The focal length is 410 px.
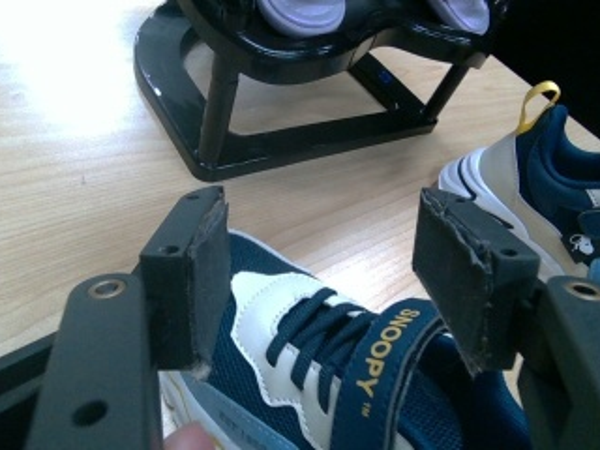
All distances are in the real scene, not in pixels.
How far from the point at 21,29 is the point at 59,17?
36 millimetres

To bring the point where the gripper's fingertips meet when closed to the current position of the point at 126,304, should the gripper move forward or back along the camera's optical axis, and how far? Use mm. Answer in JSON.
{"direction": "back", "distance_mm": 43}

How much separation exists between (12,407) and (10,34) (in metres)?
0.359

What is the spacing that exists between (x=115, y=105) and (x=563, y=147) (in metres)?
0.332

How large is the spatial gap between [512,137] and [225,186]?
0.219 m

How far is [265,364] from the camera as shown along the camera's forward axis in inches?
6.66

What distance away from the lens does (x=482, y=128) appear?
18.36 inches

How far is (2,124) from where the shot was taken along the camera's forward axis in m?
0.260

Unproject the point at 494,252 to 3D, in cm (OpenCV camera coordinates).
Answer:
(3.7, 0.5, 7.8)

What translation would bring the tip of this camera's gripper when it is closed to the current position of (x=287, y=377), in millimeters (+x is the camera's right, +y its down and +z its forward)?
(-14, 60, 54)

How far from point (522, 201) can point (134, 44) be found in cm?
34.7

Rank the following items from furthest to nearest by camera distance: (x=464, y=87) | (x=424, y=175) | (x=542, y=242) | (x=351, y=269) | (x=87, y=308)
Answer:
(x=464, y=87), (x=424, y=175), (x=542, y=242), (x=351, y=269), (x=87, y=308)

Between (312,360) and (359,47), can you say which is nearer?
(312,360)

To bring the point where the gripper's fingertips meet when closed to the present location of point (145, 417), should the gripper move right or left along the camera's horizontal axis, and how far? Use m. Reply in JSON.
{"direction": "left", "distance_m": 0.027}

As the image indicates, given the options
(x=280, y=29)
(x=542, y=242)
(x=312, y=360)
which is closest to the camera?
(x=312, y=360)

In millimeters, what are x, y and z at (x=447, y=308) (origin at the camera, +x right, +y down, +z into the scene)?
(35, 20, 96)

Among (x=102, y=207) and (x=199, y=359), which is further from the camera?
(x=102, y=207)

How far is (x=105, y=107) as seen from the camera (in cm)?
29.8

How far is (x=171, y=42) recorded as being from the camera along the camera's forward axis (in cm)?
35.6

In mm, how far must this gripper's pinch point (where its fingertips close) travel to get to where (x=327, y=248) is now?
170

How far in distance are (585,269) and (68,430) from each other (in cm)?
33.3

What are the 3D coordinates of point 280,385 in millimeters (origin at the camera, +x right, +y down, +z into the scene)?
(-8, 65, 166)

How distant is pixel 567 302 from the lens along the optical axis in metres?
0.068

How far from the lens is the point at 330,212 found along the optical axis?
11.94 inches

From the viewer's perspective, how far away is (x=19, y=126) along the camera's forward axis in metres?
0.263

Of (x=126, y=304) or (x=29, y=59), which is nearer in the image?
(x=126, y=304)

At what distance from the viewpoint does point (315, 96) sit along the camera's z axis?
15.58 inches
